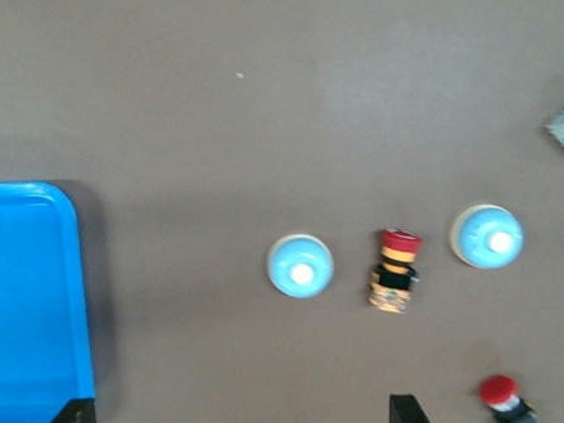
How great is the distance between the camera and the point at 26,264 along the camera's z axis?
19.68 inches

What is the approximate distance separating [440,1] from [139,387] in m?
0.491

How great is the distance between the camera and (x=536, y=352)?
0.521 metres

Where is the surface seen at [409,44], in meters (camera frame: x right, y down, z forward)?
(0.121, -0.159, 0.478)

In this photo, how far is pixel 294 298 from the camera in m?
0.511

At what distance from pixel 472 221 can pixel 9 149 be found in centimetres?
45.7

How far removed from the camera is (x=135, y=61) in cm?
47.8

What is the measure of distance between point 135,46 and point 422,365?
433mm

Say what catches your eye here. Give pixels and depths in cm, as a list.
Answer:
- red push button (506,409): 49.8 cm

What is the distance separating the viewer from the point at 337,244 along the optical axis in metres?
0.504

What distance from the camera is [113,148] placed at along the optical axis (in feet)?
1.603

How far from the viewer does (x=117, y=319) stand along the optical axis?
512 millimetres

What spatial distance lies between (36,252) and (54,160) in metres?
0.096

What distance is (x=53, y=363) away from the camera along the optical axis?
51.4 cm

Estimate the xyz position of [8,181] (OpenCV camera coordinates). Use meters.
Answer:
(-0.272, -0.029, 0.489)

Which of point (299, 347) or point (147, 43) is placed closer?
point (147, 43)

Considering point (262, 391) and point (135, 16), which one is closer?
point (135, 16)
